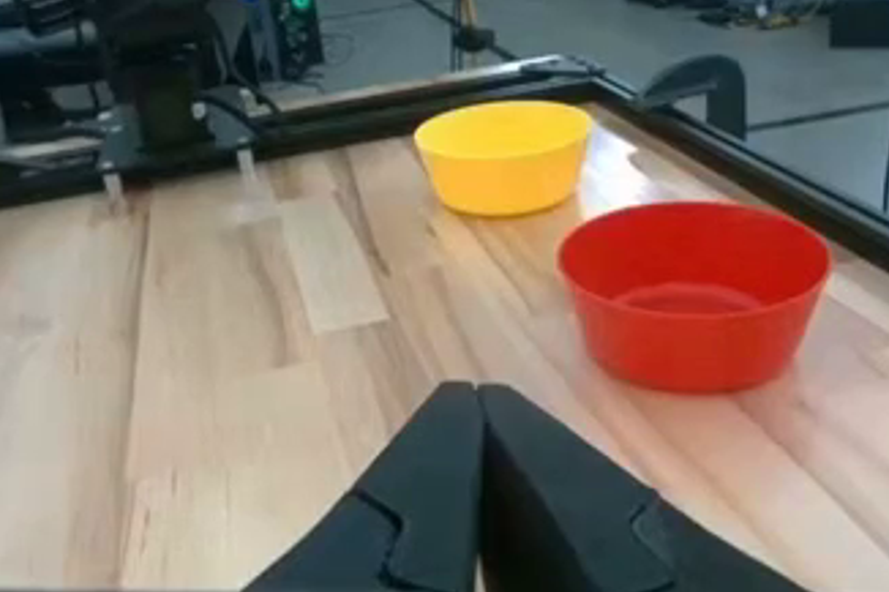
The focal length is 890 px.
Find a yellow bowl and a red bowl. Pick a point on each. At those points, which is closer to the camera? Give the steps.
Yellow bowl: pixel (494, 175), depth ≈ 56.3 cm
Red bowl: pixel (694, 274), depth ≈ 44.8 cm
Compare the depths: 44.8 < 56.3
Closer to the camera: red bowl
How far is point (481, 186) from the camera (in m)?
0.570
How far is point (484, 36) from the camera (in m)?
1.336
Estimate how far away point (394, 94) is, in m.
0.815
